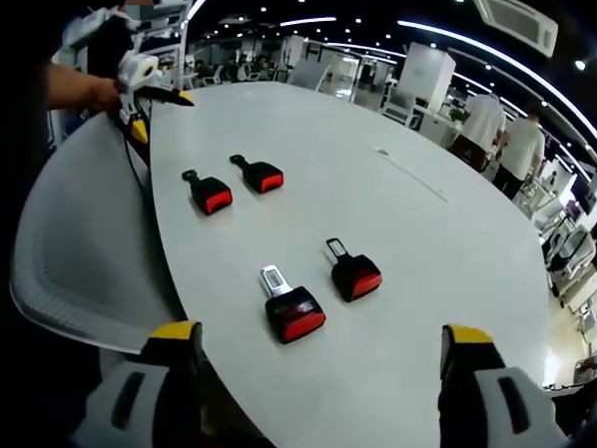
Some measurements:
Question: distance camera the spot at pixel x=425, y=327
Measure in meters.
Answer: The depth is 0.210 m.

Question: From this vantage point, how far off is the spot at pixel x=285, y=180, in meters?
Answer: Around 0.397 m.

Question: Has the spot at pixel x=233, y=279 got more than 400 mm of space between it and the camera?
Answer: No.

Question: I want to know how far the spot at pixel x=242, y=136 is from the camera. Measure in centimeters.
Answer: Around 53.7 cm.

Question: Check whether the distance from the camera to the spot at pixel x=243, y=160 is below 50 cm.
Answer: Yes.

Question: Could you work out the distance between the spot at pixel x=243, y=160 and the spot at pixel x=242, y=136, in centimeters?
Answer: My estimate is 16.0 cm.

